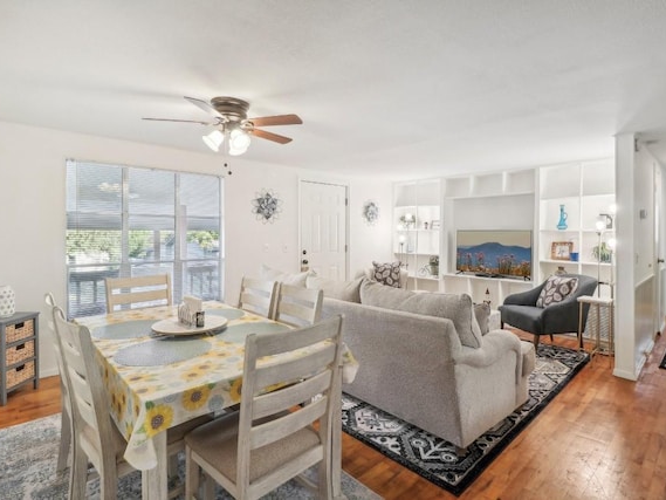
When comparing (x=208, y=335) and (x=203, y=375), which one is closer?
(x=203, y=375)

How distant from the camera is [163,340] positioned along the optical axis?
1.90 meters

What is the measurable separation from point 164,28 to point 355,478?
2468 mm

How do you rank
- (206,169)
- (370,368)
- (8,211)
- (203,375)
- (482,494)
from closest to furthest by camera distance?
(203,375) → (482,494) → (370,368) → (8,211) → (206,169)

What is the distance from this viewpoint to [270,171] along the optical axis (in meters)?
5.10

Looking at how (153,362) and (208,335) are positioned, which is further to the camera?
(208,335)

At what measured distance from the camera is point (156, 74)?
89.5 inches

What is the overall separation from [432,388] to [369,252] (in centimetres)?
435

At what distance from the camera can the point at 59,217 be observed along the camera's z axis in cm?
358

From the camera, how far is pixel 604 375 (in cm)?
343

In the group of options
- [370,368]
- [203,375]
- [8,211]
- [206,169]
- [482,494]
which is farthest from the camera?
[206,169]

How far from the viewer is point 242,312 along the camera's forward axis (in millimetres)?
2539

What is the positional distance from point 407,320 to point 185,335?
126 cm

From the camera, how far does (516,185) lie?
537cm

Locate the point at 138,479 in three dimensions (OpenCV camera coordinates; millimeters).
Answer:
(-1054, 1247, 2059)

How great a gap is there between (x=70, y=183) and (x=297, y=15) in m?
3.12

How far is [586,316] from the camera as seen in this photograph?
13.5 ft

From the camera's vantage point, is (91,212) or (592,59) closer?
(592,59)

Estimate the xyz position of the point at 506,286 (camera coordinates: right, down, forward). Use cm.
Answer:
(261, 55, 556)

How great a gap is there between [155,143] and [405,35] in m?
3.15

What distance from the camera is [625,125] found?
10.3 feet

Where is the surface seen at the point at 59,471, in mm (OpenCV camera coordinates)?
(-1491, 1206, 2077)

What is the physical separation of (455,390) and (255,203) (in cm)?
360
